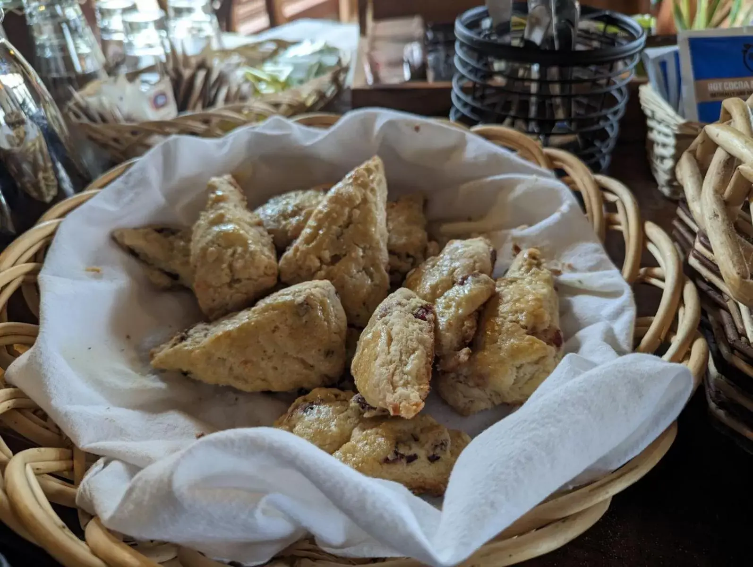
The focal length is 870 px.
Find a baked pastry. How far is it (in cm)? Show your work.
Pixel: (266, 342)
Edges: (153, 365), (346, 326)
Size in pixels = sqrt((346 - 153)^2 + (365 - 326)^2) = 197 px
True size ≈ 11.1 cm
Distance = focal length * true size / size in pixels = 870 * 11.1 / 197 = 49.0 cm
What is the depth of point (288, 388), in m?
0.49
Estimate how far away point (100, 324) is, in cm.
51.7
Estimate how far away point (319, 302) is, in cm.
48.6
